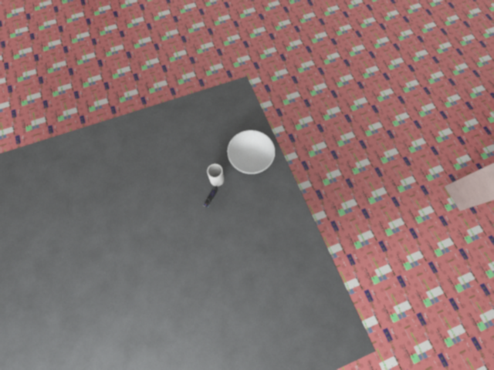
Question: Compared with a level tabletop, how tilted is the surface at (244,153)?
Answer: Around 3°.

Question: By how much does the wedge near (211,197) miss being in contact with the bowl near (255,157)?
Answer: Around 84 millimeters.

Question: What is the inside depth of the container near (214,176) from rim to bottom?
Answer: Around 75 millimeters.

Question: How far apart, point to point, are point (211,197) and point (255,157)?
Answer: Around 210 millimeters.

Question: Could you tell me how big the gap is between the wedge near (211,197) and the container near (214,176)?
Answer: Around 8 millimeters.

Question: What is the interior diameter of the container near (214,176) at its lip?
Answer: Around 42 millimeters.

